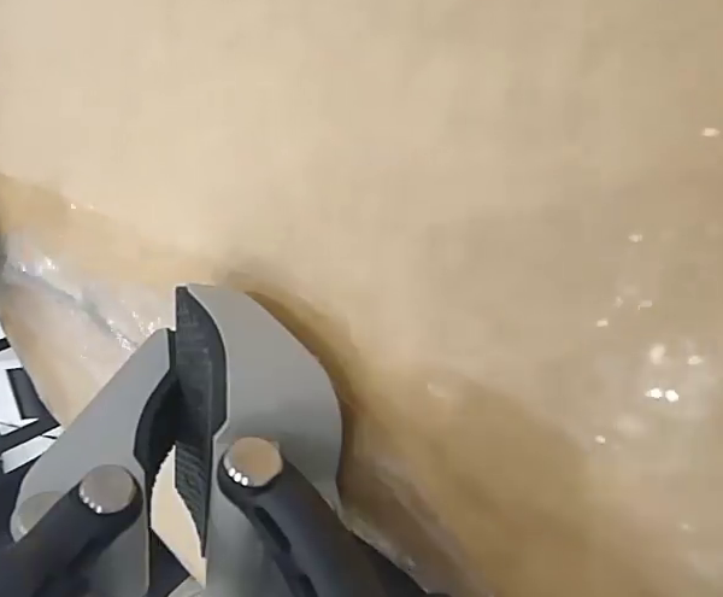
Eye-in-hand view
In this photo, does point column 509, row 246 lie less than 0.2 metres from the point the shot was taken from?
Yes

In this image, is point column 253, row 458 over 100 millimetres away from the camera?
No

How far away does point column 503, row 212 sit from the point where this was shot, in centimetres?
8.0

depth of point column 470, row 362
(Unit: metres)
0.090

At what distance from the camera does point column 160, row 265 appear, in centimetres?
13.8

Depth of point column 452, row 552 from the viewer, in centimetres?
10.3

